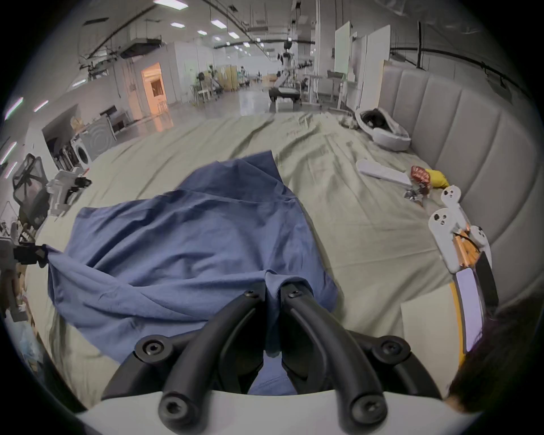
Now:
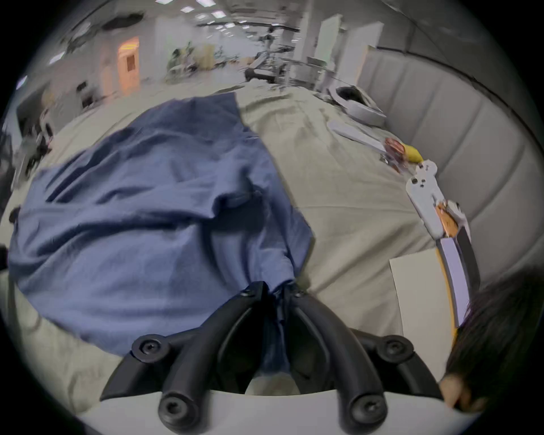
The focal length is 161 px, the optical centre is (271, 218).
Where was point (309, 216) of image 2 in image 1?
[339, 274]
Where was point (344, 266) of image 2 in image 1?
[361, 313]
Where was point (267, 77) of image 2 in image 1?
[291, 95]
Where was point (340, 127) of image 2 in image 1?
[367, 167]
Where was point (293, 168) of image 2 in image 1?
[327, 228]
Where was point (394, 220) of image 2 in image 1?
[411, 265]
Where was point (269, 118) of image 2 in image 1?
[302, 167]
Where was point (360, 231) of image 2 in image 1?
[378, 282]
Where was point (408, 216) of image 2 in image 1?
[427, 257]
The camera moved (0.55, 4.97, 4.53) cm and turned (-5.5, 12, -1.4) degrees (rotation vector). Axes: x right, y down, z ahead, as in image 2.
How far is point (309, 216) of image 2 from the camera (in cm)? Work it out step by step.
Same point in image 1: (339, 274)
Lens distortion: too large to triangulate
Depth ≈ 13.6 cm
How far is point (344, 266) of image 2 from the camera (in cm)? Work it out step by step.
Same point in image 1: (361, 313)
Lens distortion: too large to triangulate
Depth ≈ 11.3 cm
